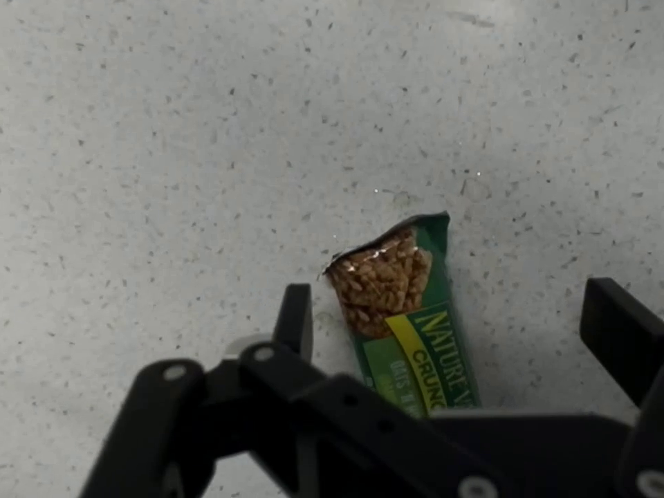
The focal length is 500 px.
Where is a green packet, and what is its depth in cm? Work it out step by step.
Location: (389, 279)
Endpoints: (349, 327), (454, 310)
Apparent span = √((454 - 349)² + (327 - 310)²) = 106 px
Physical span ≈ 4.0 cm
Distance = focal length · physical span / apparent span = 500 · 4.0 / 106 = 18.9 cm
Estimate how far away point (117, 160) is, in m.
0.21
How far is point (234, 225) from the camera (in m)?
0.21
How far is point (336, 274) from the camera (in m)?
0.19
